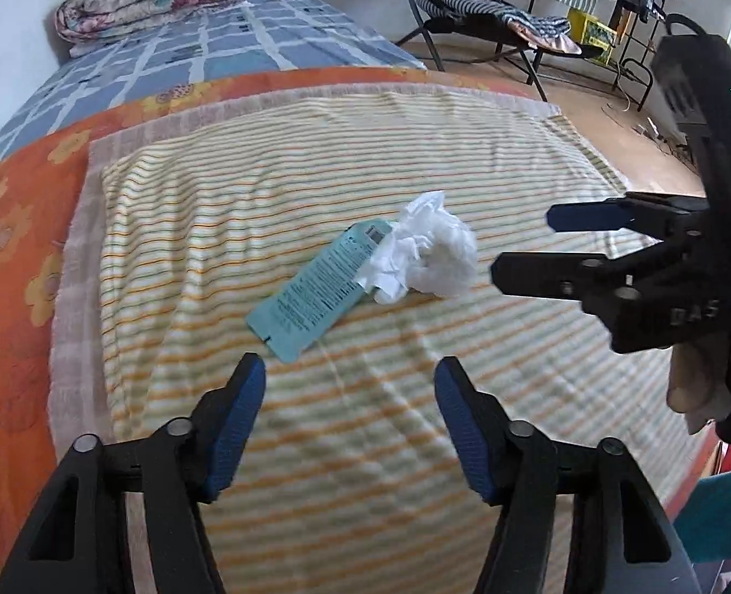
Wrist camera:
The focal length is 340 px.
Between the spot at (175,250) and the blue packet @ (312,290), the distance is 96 mm.
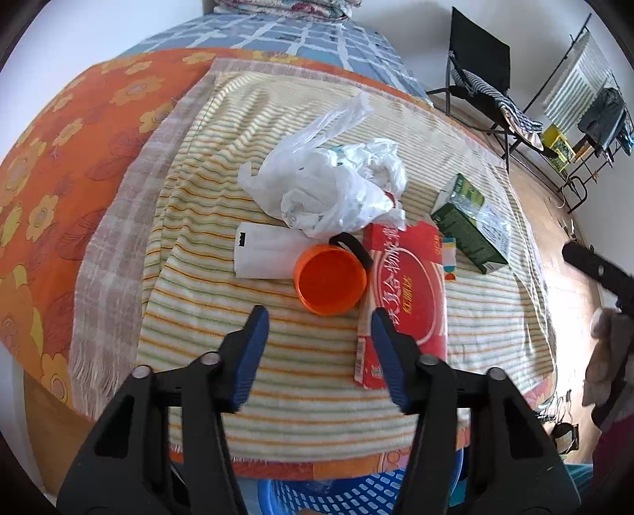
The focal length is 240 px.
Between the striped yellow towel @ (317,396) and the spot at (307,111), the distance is 308 mm.
